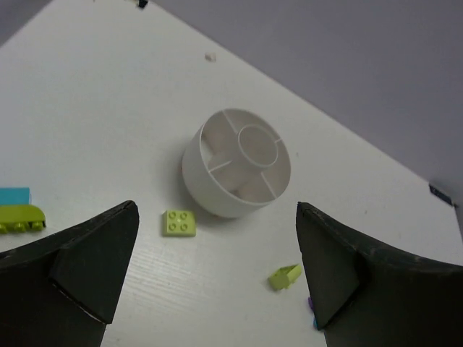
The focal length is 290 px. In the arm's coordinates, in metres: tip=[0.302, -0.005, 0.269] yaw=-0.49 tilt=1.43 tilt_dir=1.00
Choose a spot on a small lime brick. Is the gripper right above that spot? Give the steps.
Small lime brick: at (179, 222)
Where the gripper would land: (117, 281)
Gap right in the image ~ 0.062 m
Gap up in the image ~ 0.079 m
Image right, in the arm's axes = (cos(yaw), sin(yaw)) = (cos(-0.49), sin(-0.49)) = (0.882, -0.471)
Image up, in the arm's axes = (-sin(yaw), cos(yaw)) = (0.471, 0.882)
Move = gap right * image right + gap up * image up = 0.062 * (0.882, -0.471) + 0.079 * (0.471, 0.882) = (0.092, 0.040) m
New position = tip + move = (0.302, -0.005) + (0.092, 0.040) = (0.394, 0.035) m
Length of the move = sqrt(0.092**2 + 0.040**2) = 0.100 m
Lined up (within 0.02 m)? 0.100 >= 0.02, so no
